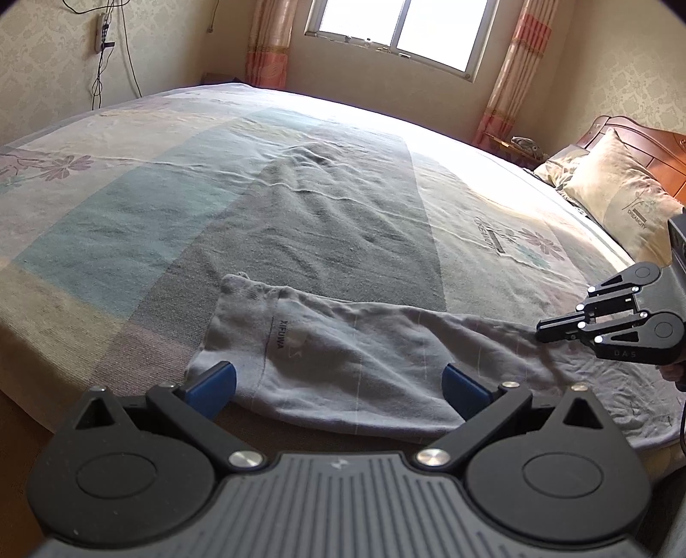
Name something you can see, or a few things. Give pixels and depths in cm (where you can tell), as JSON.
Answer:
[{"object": "pillow", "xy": [617, 201]}, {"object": "bed", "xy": [299, 206], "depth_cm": 35.6}, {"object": "window", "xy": [394, 30]}]

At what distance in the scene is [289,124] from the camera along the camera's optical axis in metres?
0.672

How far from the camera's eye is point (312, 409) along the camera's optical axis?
0.164 metres

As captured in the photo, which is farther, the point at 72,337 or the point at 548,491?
the point at 72,337

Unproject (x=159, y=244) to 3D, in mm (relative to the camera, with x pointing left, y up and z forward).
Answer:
(161, 40, 251)

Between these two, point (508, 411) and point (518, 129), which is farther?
point (518, 129)

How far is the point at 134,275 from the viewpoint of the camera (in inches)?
8.51

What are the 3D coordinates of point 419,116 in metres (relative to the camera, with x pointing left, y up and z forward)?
(-0.648, 1.393, 2.245)

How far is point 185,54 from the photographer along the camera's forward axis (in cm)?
158.2

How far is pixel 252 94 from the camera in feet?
3.609

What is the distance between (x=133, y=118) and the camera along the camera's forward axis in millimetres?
550

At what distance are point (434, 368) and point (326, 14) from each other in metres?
2.865

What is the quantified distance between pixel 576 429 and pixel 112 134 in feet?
2.376

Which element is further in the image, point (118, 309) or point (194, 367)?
point (118, 309)

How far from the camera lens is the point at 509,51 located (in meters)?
1.714

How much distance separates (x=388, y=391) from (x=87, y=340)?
202 millimetres

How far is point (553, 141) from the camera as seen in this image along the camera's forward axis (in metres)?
1.871

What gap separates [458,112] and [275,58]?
150.2 cm
